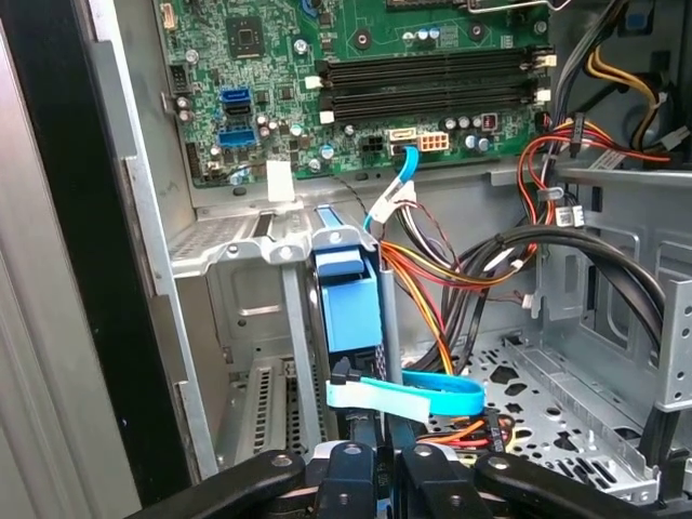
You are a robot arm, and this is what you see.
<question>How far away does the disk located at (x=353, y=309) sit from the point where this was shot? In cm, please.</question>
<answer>It's 16.3 cm away.</answer>
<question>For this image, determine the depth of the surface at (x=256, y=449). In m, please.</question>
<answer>The surface at (x=256, y=449) sits about 0.230 m away.</answer>
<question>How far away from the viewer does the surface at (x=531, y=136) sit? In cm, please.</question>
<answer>It's roughly 30.1 cm from the lens.</answer>
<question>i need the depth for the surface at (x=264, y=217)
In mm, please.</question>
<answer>255 mm or so.</answer>
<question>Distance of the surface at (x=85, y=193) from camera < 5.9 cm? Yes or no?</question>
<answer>no</answer>
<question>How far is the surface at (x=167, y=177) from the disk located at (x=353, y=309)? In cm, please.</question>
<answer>Roughly 14.6 cm in a straight line.</answer>
